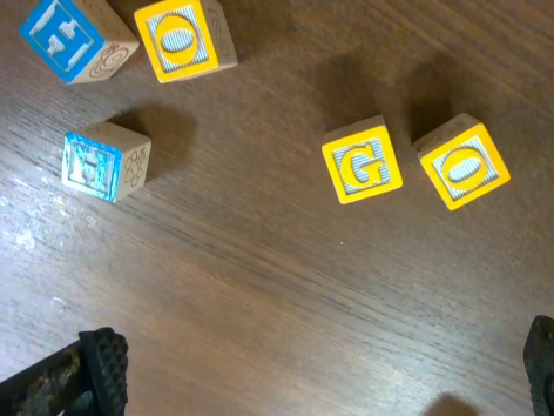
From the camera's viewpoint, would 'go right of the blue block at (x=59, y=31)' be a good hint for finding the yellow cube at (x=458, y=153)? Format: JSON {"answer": "yes"}
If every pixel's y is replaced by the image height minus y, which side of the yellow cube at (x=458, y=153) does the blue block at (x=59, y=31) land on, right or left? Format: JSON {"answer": "left"}
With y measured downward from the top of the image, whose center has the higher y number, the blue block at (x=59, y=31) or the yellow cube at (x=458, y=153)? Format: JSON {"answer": "the yellow cube"}
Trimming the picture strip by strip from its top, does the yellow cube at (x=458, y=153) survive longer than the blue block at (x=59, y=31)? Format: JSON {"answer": "yes"}
